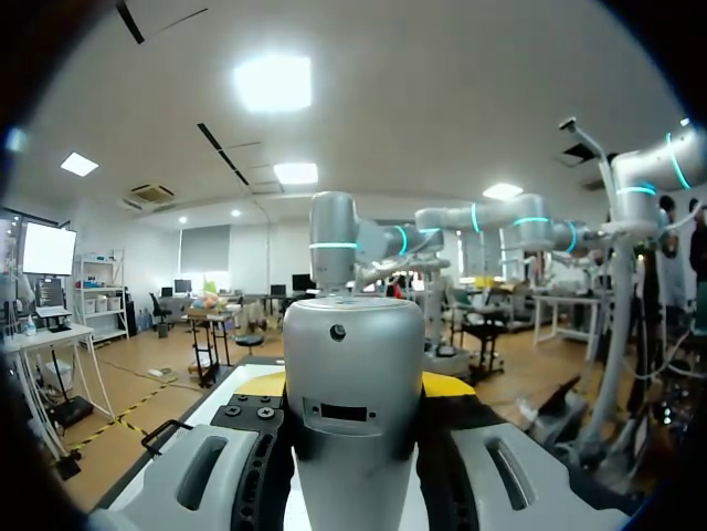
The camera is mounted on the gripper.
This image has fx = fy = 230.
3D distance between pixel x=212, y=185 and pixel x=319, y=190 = 1.9 m
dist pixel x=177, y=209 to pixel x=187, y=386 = 3.4 m
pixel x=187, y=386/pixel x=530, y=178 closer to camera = pixel x=187, y=386
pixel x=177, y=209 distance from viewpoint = 3.4 m
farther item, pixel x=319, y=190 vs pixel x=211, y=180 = pixel x=319, y=190
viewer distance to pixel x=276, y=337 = 3.8 m
